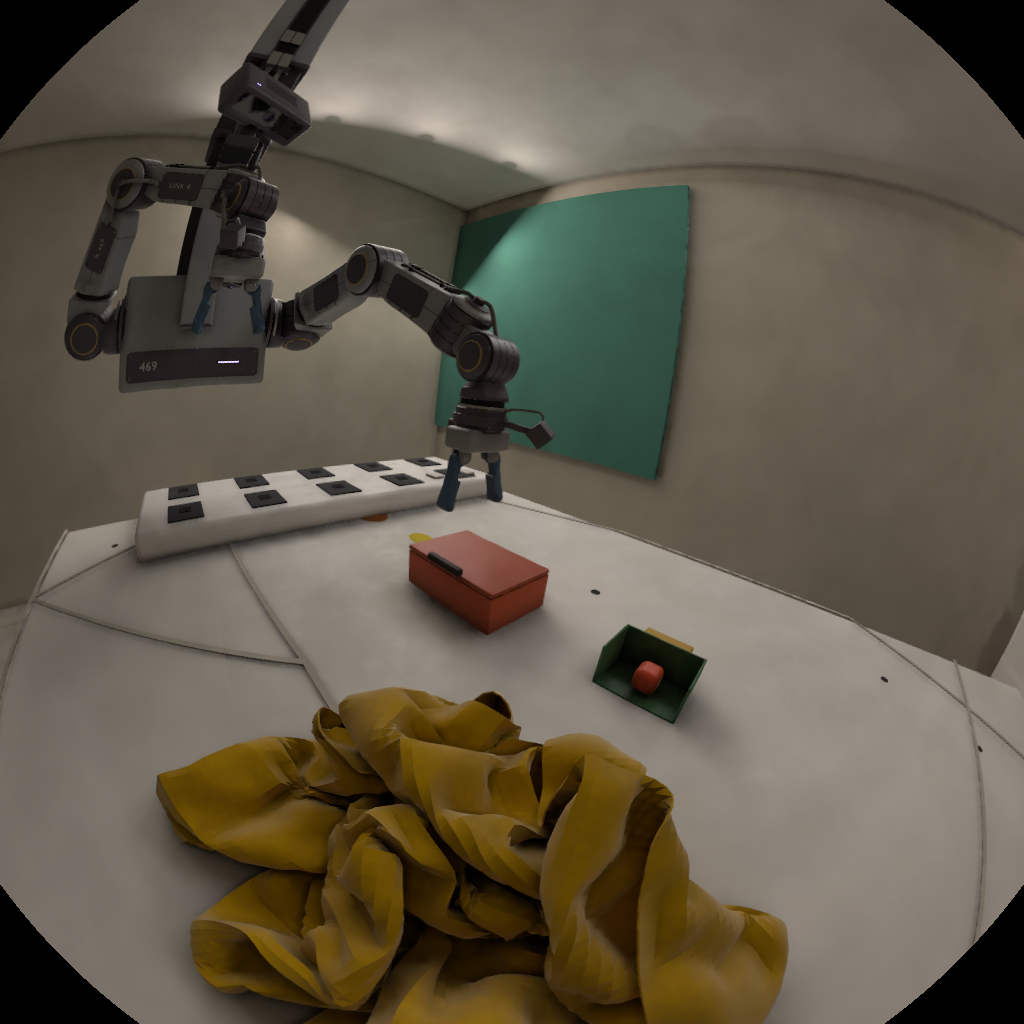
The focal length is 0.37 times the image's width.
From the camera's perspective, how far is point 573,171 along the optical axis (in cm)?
149.6

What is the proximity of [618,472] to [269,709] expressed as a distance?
1.758m

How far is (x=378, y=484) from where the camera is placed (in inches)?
31.20

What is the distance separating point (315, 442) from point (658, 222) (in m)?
2.191

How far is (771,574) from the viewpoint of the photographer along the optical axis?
54.14 inches

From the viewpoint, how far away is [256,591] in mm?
419

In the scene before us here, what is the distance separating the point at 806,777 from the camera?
22.4 cm

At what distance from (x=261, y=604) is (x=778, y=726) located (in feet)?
2.053

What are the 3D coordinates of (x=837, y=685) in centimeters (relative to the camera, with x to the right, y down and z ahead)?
(44.4, 23.6, 34.7)

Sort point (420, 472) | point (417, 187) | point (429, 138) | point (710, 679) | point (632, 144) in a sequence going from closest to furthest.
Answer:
point (710, 679), point (420, 472), point (632, 144), point (429, 138), point (417, 187)

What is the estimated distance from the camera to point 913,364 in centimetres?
80.7

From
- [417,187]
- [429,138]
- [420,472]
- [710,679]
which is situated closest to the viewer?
[710,679]

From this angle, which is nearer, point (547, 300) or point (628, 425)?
point (628, 425)

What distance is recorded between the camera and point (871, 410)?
98.4cm

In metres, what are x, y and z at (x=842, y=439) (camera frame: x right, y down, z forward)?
(1.310, -0.287, 1.094)

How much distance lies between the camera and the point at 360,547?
1.982ft

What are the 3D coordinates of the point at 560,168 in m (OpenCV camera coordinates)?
(0.266, -1.887, 1.484)

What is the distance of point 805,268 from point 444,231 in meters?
2.206

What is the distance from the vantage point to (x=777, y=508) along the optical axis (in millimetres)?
1329

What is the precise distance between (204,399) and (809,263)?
9.387 feet

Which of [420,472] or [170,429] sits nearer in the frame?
[420,472]

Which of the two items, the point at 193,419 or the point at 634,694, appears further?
the point at 193,419

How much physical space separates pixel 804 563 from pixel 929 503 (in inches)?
25.20
